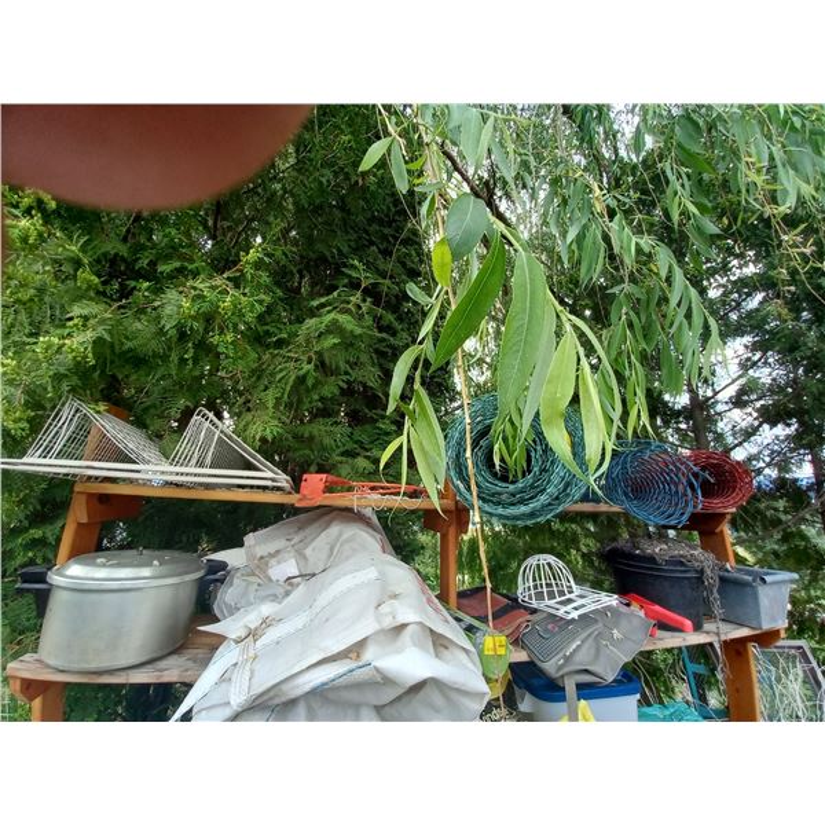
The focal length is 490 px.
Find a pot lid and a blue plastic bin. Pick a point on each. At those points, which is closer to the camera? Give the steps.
Pot lid: at (127, 569), depth ~ 94.3 cm
Blue plastic bin: at (594, 695), depth ~ 112.8 cm
Comparison: 94.3 < 112.8
Answer: pot lid
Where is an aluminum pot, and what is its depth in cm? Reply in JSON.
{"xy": [118, 608], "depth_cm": 93.0}
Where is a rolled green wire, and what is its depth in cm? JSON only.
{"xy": [497, 484], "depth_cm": 102.7}
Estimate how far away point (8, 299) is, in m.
1.019
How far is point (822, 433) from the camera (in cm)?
176.4
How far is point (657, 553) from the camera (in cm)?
133.2
